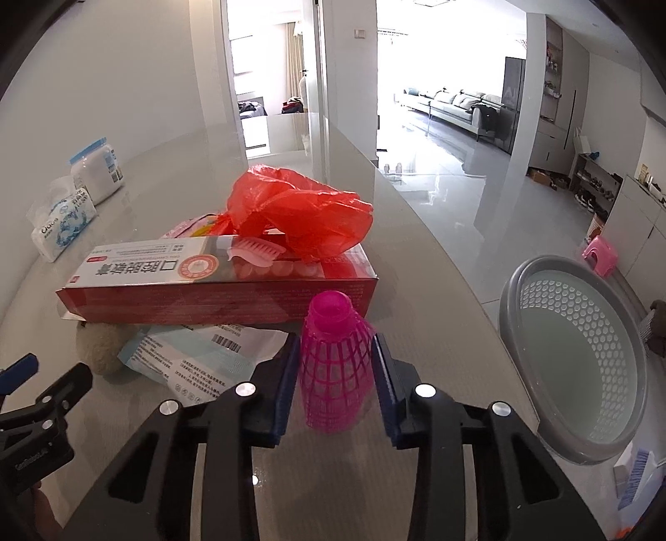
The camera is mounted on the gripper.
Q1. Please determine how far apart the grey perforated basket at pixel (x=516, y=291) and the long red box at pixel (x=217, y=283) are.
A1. about 260 mm

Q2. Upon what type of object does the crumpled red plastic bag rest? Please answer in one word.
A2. Box

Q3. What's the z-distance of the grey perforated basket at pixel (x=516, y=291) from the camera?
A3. about 210 mm

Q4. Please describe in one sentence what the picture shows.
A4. The picture shows black gripper jaws on either side of a pink plastic object at a glossy surface holding assorted household items, with a bright living area in the background.

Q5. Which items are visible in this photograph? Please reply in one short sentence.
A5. The visible items include a pink lattice-patterned plastic object, a box, a plastic bag, packets, a white container, a basket, a sofa and black gripper jaws.

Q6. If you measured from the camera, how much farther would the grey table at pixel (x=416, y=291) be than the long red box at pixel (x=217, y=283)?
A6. about 62 mm

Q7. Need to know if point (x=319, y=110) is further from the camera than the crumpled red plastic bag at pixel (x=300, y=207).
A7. yes

